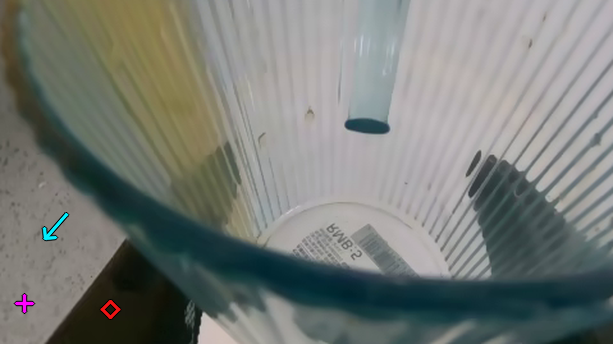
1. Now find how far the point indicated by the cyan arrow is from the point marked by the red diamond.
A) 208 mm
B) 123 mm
A
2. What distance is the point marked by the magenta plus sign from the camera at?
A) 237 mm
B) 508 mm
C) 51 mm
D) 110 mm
A
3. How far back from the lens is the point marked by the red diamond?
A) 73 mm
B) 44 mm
A
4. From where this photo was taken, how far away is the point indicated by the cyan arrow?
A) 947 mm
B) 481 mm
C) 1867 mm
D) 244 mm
D
